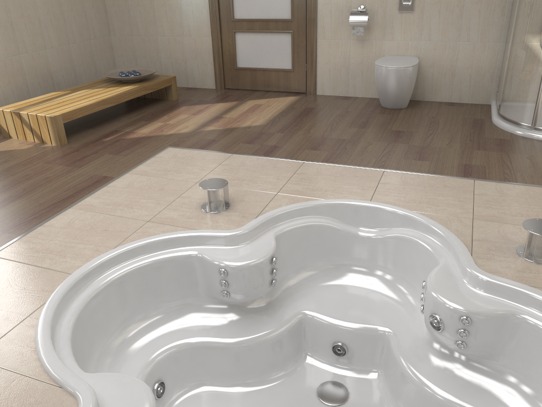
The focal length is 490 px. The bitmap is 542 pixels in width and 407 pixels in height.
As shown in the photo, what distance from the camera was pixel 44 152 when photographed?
3422 mm

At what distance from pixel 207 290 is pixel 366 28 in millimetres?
2950

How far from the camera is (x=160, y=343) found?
2.21m

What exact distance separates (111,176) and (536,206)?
235 cm

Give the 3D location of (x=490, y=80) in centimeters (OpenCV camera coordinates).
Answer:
(182, -102, 406)

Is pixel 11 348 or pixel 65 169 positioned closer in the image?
pixel 11 348

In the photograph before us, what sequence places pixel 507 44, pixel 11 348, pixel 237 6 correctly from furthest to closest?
1. pixel 237 6
2. pixel 507 44
3. pixel 11 348

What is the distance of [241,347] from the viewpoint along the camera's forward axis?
221cm

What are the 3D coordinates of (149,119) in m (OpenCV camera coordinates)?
(-1.01, -0.70, 4.08)

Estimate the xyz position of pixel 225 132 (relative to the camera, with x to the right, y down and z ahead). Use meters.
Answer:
(-0.34, -0.54, 3.70)

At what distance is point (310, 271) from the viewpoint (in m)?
2.58

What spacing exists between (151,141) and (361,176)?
160 cm

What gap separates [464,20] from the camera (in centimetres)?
395

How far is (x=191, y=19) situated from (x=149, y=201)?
280 cm

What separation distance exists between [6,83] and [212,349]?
318cm

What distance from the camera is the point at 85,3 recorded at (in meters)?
4.80

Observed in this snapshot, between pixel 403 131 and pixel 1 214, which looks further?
pixel 403 131

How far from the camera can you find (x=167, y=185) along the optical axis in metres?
2.83

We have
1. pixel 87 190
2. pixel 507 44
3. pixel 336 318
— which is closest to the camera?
pixel 336 318

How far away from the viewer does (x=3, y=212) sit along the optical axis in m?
2.58

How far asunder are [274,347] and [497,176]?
160 cm

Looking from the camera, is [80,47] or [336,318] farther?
[80,47]

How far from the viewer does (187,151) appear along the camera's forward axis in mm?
3335
